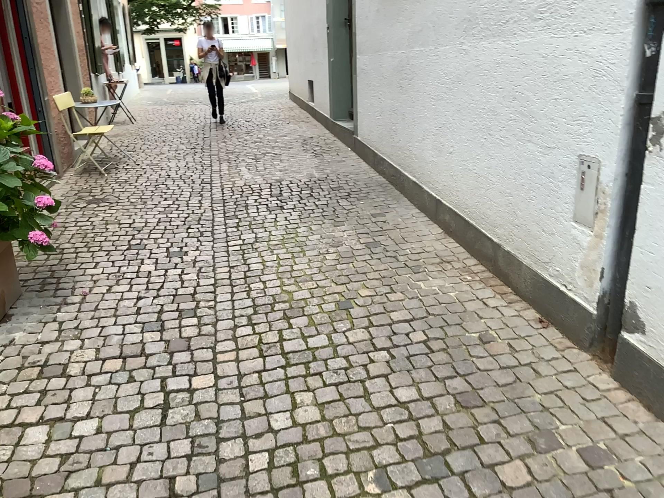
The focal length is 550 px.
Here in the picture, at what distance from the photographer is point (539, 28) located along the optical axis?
8.23ft

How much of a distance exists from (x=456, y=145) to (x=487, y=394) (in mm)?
1882

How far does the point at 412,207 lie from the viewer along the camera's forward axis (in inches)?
175

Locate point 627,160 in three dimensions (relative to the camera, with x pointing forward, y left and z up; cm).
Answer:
(203, -111, 32)

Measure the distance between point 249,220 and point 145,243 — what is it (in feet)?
2.69

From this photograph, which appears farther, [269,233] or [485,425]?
[269,233]

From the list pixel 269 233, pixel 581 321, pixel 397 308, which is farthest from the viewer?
pixel 269 233

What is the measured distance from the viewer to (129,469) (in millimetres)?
1878

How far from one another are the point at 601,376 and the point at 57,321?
2560 mm

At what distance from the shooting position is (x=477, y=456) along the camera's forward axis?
6.06 feet

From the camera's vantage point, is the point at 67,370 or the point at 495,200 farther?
the point at 495,200

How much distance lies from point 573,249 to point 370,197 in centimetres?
252

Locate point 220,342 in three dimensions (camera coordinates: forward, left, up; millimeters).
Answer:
(2643, 507, -446)

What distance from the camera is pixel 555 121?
96.7 inches

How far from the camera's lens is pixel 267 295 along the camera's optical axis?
10.1ft

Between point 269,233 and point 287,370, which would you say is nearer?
point 287,370

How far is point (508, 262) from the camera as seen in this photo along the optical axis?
9.77 ft

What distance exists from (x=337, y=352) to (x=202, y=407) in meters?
0.64

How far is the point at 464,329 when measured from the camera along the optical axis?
2607 millimetres

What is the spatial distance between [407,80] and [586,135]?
92.6 inches

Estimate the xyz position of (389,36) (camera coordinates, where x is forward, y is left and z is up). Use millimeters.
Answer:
(4762, -540, 1837)

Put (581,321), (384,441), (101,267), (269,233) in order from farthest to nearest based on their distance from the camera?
(269,233), (101,267), (581,321), (384,441)

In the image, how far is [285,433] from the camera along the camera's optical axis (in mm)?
2031
